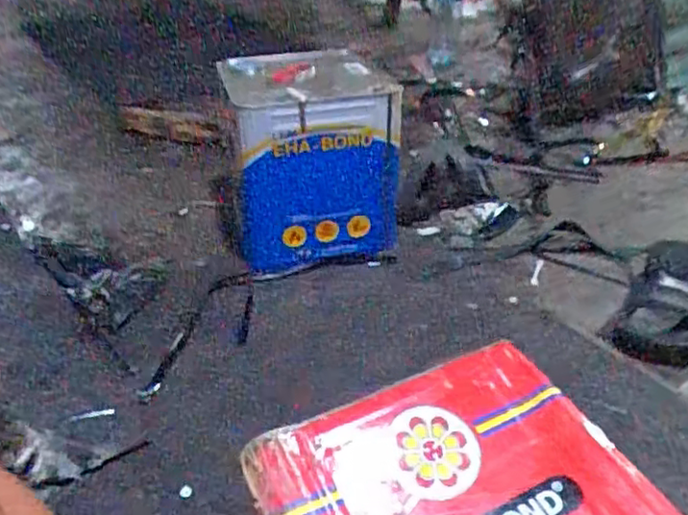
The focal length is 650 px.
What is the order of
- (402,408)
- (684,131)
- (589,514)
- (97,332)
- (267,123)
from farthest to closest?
(684,131) → (267,123) → (97,332) → (402,408) → (589,514)

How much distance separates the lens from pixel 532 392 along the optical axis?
483 millimetres

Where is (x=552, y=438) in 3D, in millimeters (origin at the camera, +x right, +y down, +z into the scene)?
(147, 128, 457)

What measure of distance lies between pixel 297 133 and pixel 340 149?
0.210ft

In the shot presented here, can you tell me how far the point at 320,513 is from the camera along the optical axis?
417 millimetres

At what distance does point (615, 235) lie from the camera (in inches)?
43.80

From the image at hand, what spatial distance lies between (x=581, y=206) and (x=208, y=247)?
0.687m

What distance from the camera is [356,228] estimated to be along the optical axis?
966mm

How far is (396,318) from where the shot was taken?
98.7cm

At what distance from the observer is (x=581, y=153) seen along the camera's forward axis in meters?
1.314

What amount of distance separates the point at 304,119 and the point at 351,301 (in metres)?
0.287

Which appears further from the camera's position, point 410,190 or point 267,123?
point 410,190

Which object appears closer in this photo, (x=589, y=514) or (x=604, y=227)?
(x=589, y=514)

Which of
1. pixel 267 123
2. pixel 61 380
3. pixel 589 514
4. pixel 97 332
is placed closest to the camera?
pixel 589 514

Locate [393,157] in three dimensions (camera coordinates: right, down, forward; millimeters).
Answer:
(72, -145, 938)

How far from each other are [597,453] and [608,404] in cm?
35.5

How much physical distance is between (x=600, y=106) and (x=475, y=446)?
1348 millimetres

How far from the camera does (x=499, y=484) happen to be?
43.6cm

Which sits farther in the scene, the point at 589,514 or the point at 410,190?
the point at 410,190

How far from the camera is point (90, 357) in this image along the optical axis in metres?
0.789

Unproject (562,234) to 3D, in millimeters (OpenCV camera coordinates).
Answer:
(351, -36, 1040)

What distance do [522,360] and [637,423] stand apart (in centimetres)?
34.0

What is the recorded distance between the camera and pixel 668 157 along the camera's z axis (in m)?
1.269
